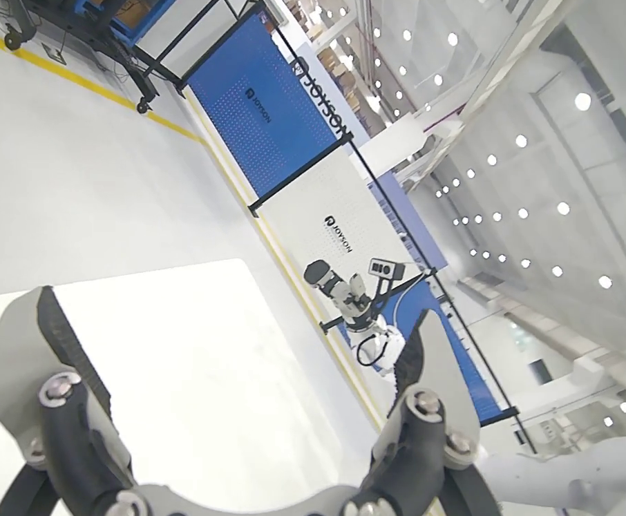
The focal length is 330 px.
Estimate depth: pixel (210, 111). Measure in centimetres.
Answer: 352.4 cm, roughly.
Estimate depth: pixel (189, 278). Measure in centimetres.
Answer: 61.0 cm, roughly.
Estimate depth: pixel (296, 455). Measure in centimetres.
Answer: 63.8 cm, roughly.
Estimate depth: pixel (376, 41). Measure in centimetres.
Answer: 644.1 cm, roughly.
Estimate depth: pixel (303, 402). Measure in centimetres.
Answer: 79.3 cm, roughly.
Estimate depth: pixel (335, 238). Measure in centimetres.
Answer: 329.0 cm, roughly.
